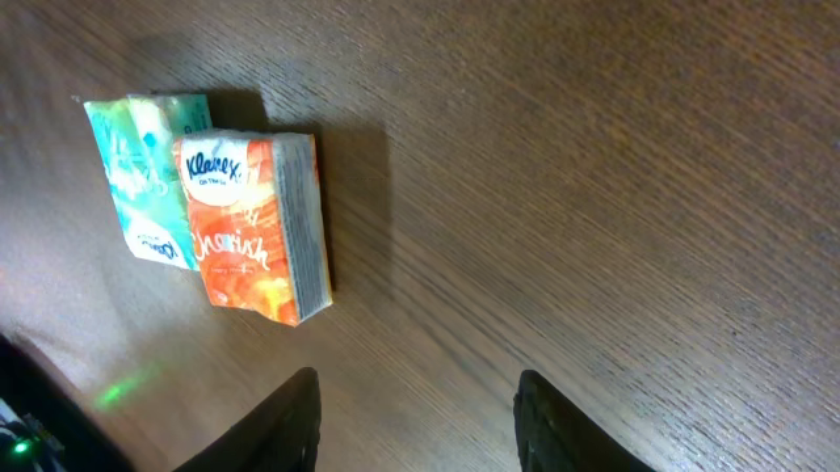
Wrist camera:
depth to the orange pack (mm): 154
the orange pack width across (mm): 52
